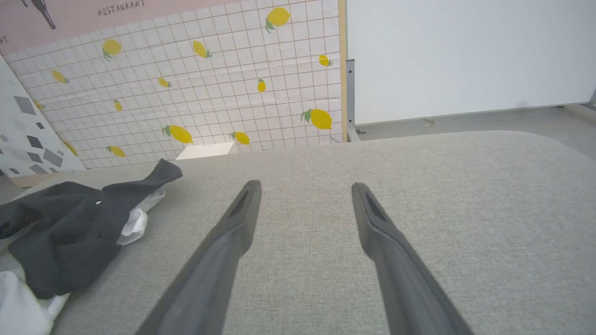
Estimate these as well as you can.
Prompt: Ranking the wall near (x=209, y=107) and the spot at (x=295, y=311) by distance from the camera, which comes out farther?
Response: the wall near (x=209, y=107)

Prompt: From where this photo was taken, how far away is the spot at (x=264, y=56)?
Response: 772mm

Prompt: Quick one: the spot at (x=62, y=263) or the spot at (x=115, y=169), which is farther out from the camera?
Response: the spot at (x=115, y=169)

